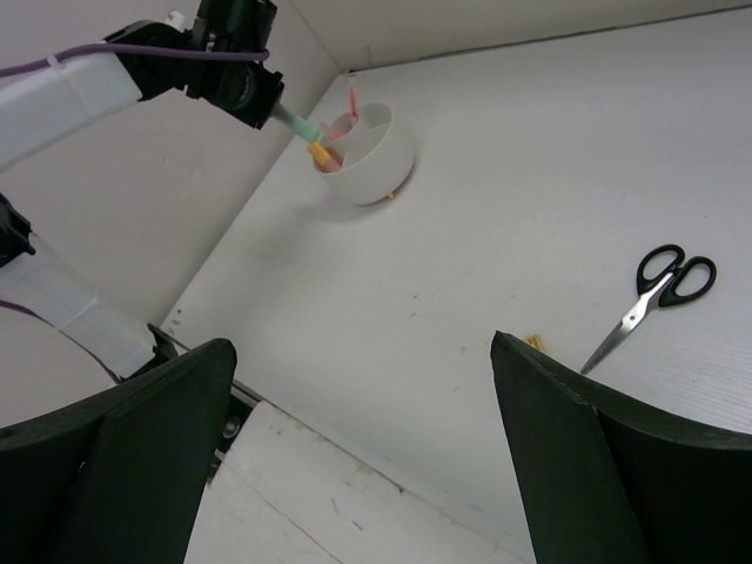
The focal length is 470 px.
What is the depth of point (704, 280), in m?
0.425
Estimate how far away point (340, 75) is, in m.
1.081
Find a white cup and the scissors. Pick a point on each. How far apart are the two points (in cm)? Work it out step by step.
White cup: pixel (377, 149), depth ≈ 65.8 cm
Scissors: pixel (656, 290), depth ≈ 43.9 cm
Difference in the image plane ≈ 33.1 cm
Depth difference = 65.8 - 43.9 = 21.9 cm
Straight-line distance = √(difference in the image plane² + depth difference²) = √(33.1² + 21.9²) = 39.7 cm
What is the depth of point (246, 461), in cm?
60.0
